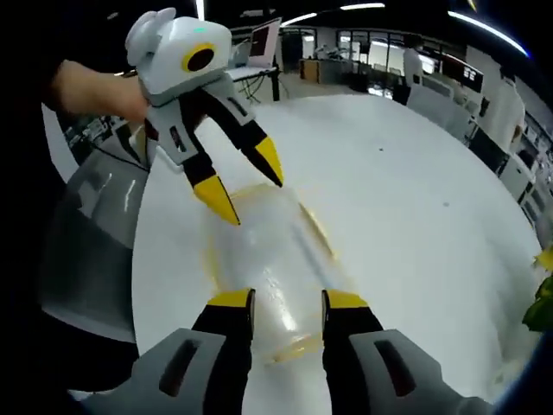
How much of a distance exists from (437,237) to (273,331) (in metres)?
0.299

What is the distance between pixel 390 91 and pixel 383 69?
66.9 cm

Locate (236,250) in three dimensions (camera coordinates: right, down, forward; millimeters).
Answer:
(-66, 56, 248)

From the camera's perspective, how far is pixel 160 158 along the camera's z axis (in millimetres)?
452

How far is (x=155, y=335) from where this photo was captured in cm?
16.0

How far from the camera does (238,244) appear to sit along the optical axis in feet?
0.832

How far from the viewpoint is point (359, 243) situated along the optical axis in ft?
0.796

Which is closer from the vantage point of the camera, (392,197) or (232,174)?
(392,197)

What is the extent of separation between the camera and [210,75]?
11.8 centimetres

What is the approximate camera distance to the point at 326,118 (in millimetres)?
536

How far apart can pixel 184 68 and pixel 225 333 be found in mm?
167

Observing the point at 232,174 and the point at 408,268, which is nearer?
the point at 408,268

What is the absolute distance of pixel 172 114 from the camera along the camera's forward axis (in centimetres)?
11.7

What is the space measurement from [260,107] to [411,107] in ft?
3.354

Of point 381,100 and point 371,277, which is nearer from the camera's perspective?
point 371,277

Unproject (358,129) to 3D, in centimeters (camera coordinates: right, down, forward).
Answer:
(22.4, -24.3, 47.8)

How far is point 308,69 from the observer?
386.1 centimetres

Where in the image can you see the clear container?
[268, 268]
